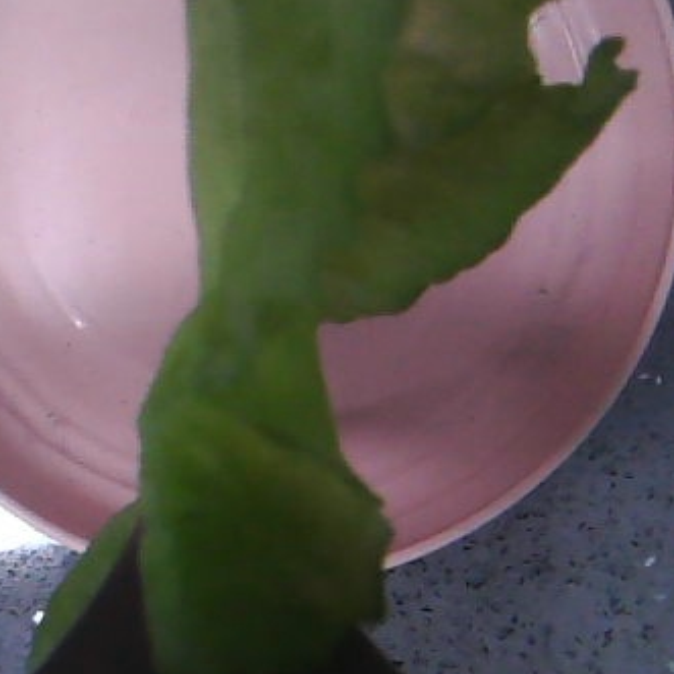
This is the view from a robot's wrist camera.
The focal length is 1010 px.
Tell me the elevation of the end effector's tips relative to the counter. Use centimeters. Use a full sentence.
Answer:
To bring its tips level with the counter, the hand must descend 13.4 cm.
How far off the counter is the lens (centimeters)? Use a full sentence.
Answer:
The camera is 25.4 cm above the counter.
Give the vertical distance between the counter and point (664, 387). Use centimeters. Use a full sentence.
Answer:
Relative to the counter, the height of point (664, 387) is 0.0 cm.
